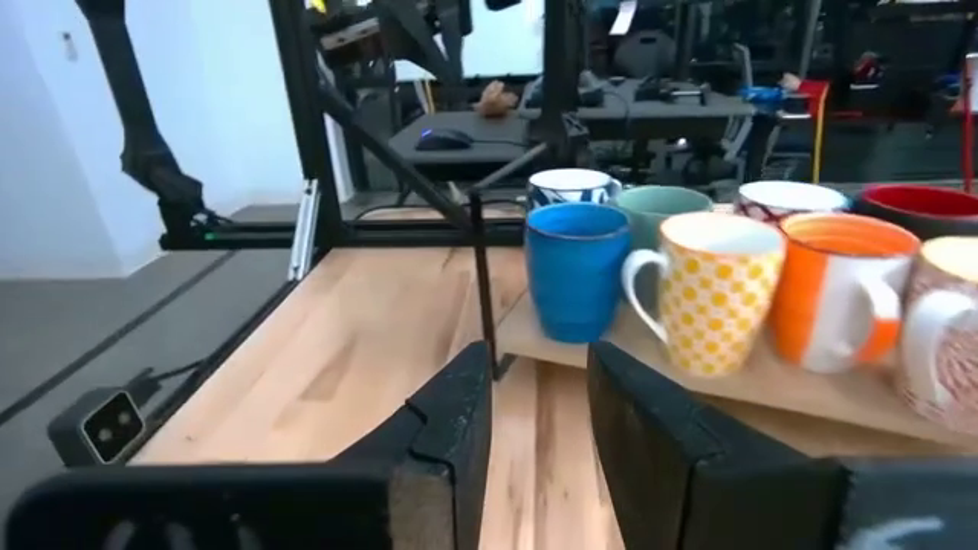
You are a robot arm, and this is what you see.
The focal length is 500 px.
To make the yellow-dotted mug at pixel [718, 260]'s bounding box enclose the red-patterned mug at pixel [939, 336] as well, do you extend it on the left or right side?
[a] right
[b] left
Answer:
a
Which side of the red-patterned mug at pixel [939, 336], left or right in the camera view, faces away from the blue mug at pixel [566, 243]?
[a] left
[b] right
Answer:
b
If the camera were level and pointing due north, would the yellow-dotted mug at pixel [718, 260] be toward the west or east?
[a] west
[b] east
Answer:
b
